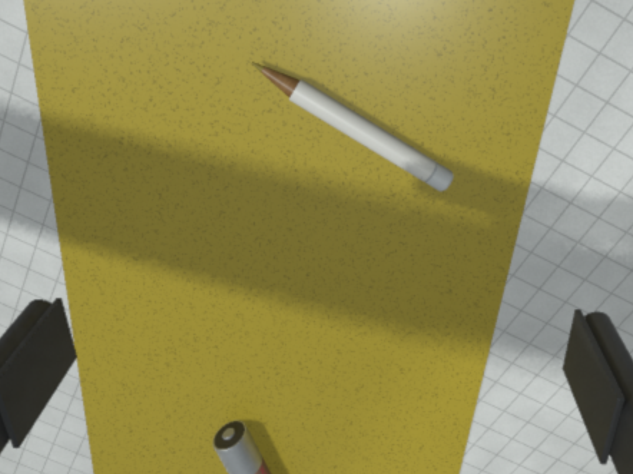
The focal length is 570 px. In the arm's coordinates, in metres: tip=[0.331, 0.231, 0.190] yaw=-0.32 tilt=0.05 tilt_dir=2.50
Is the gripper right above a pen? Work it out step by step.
Pen: at (360, 128)
Going straight down, the gripper lands at: (358, 132)
Offset right in the image ≈ 0.001 m
Offset up in the image ≈ 0.001 m
Image right, in the arm's axes = (cos(yaw), sin(yaw)) = (cos(-0.32), sin(-0.32)) = (0.949, -0.315)
Image up, in the arm's axes = (-sin(yaw), cos(yaw)) = (0.315, 0.949)
Move = offset right * image right + offset up * image up = 0.001 * (0.949, -0.315) + 0.001 * (0.315, 0.949) = (0.001, 0.001) m
Goal = tip + move = (0.331, 0.231) + (0.001, 0.001) = (0.332, 0.232) m
Distance to move = sqrt(0.001^2 + 0.001^2) = 0.001 m
Lined up (within 0.02 m)? 0.001 < 0.02, so yes
